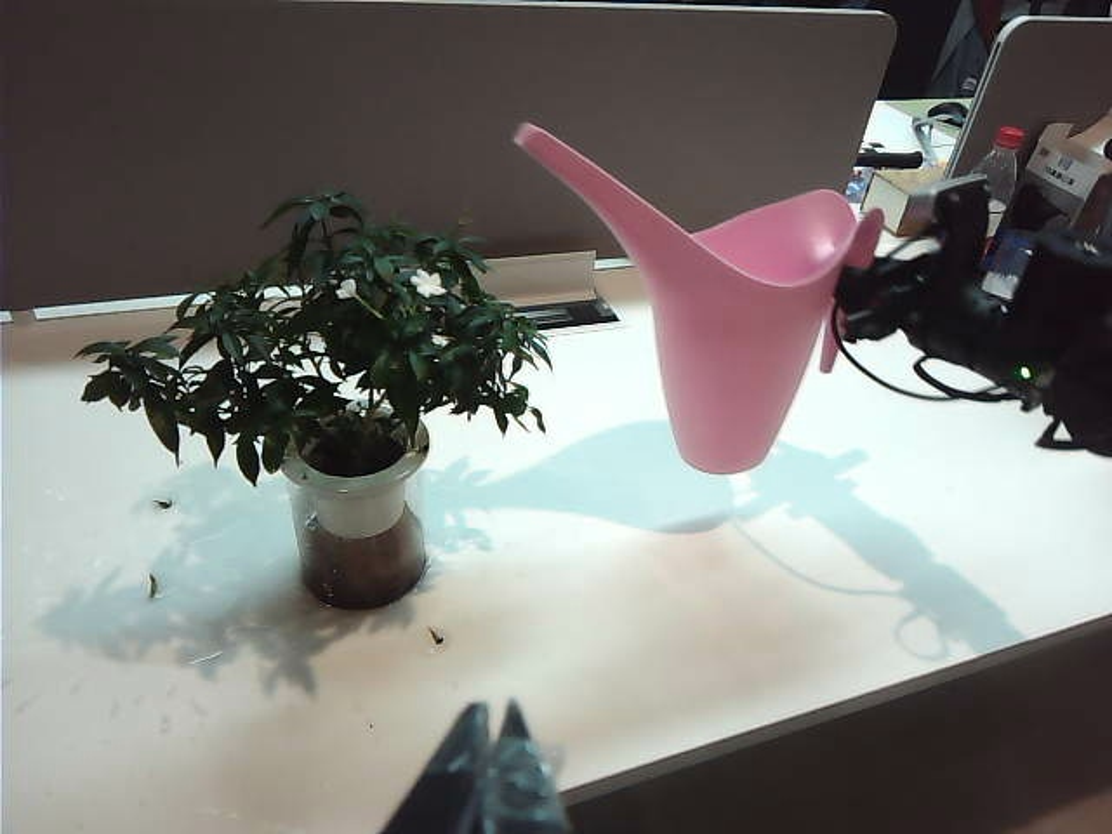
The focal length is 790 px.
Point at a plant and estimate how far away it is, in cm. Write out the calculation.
Pixel: (365, 329)
Endpoints: (82, 397), (490, 297)
Size in pixels = √((490 − 82)² + (397 − 297)²) = 420 px
True size ≈ 24.1 cm
Depth = focal length × true size / size in pixels = 790 × 24.1 / 420 = 45.3 cm
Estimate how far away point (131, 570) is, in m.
0.650
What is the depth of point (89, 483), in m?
0.724
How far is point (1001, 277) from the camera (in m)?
1.170
